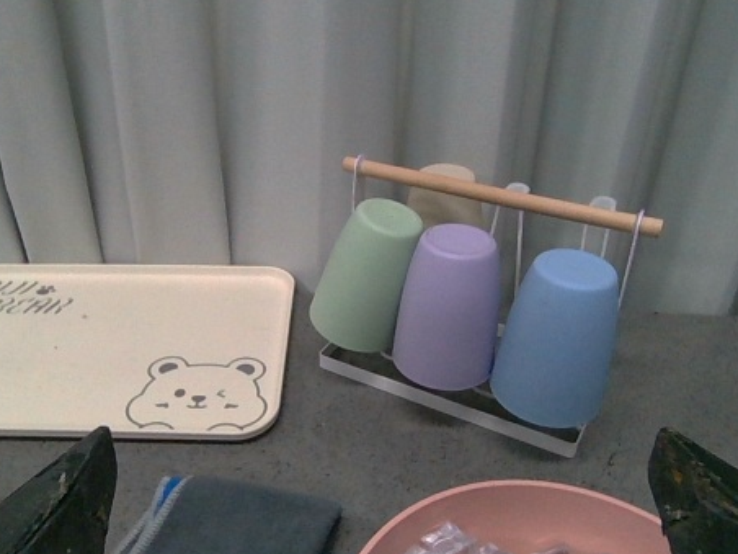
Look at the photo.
camera-to-spot at [111, 361] distance	57.3 cm.
more distant: the spot at [327, 15] or the spot at [681, 260]	The spot at [681, 260].
distance from the spot at [151, 226] to the spot at [111, 361]	16.8 cm.
